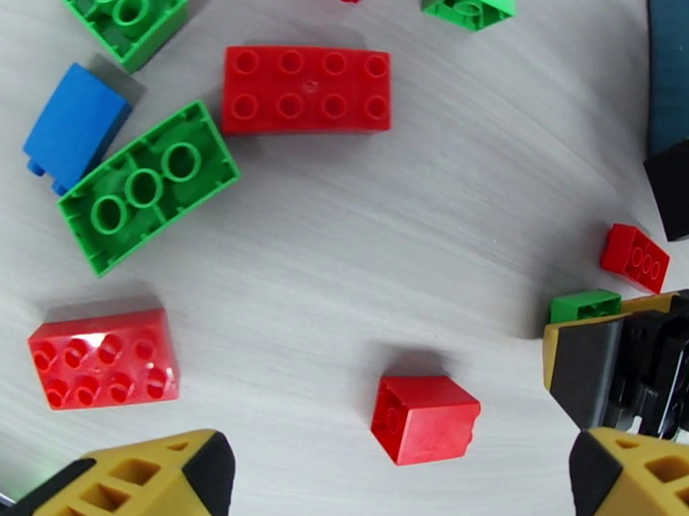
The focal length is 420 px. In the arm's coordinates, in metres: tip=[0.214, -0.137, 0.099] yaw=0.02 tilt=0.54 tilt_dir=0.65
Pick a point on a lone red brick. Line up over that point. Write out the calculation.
Lone red brick: at (425, 418)
Spot straight below the gripper: (295, 345)
Offset right in the picture ≈ 0.046 m
Offset up in the picture ≈ -0.031 m
Picture right, in the arm's axes = (cos(yaw), sin(yaw)) = (cos(0.02), sin(0.02)) = (1.000, 0.020)
Picture up, in the arm's axes = (-sin(yaw), cos(yaw)) = (-0.020, 1.000)
Move = offset right × picture right + offset up × picture up = 0.046 × (1.000, 0.020) + (-0.031) × (-0.020, 1.000) = (0.047, -0.030) m
Target = tip + move = (0.214, -0.137) + (0.047, -0.030) = (0.261, -0.167) m
Distance to move = √(0.047² + (-0.030)²) = 0.056 m
Lined up to begin with (within 0.02 m)? 0.056 ≥ 0.02, so no
